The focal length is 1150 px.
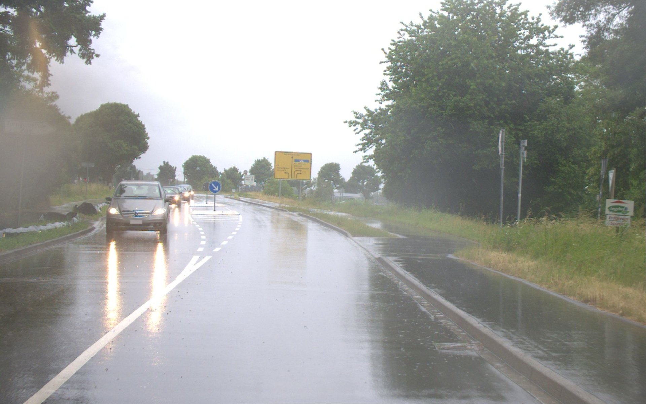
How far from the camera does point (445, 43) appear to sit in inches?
2679

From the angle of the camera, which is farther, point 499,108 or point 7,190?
point 499,108

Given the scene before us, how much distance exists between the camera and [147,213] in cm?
3414

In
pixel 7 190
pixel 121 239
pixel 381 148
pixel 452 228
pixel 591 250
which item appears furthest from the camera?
pixel 381 148

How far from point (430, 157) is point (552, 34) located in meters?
10.7

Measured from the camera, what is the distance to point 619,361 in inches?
831

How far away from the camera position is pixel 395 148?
2593 inches

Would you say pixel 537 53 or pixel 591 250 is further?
pixel 537 53

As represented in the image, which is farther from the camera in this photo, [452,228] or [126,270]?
[452,228]

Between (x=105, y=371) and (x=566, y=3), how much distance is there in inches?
1393

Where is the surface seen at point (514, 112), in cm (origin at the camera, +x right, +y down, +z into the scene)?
(1091, -480, 6492)

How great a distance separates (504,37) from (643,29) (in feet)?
86.0

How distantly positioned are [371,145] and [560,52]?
12.4 m

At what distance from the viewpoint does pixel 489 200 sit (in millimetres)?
68295

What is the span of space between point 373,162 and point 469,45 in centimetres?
858

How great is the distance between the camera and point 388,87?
72.1 metres

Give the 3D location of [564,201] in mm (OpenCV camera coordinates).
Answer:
(13564, 173, 64140)

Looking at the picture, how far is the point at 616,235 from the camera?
70.4 feet

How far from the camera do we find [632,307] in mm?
14128

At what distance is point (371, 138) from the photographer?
70.7 metres

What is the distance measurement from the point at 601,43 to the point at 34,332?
931 inches

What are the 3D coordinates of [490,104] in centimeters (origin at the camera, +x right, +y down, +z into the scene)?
(944, -515, 6427)

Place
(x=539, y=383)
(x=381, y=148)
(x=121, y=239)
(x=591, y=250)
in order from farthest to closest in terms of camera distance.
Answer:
1. (x=381, y=148)
2. (x=121, y=239)
3. (x=591, y=250)
4. (x=539, y=383)
